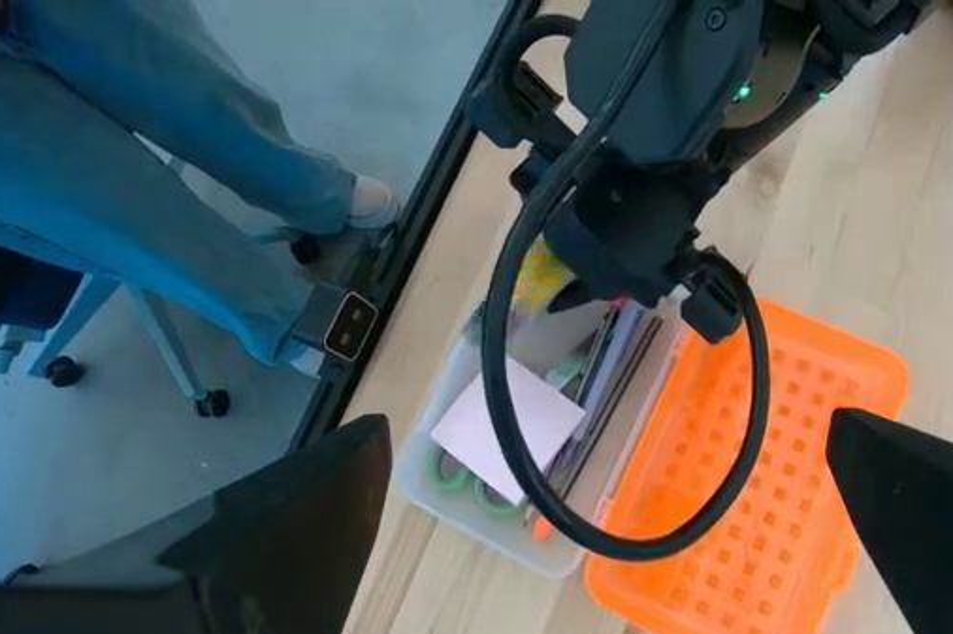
### Please give the horizontal and the vertical move that line up the jaws with the orange perforated lid. Reply in plain English.
About 0.096 meters to the right and 0.231 meters down.

### Check the distance from my fingertips to the green-handled scissors. Reply in plain English.
0.321 meters in a straight line.

### Checking: how far is the orange perforated lid from my camera right now? Reply in plain English.
The camera is 0.380 meters from the orange perforated lid.

